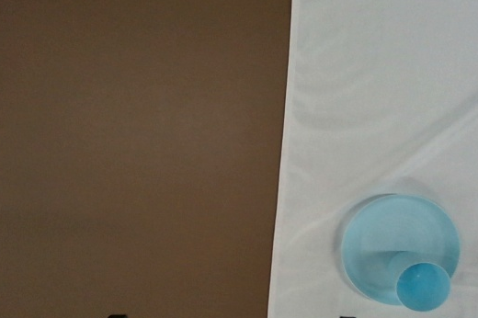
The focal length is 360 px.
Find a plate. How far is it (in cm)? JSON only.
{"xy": [386, 239], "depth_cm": 58.7}
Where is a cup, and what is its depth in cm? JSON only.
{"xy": [423, 285], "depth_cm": 53.0}
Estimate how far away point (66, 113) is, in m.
0.631
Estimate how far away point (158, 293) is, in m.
0.654
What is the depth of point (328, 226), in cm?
59.8
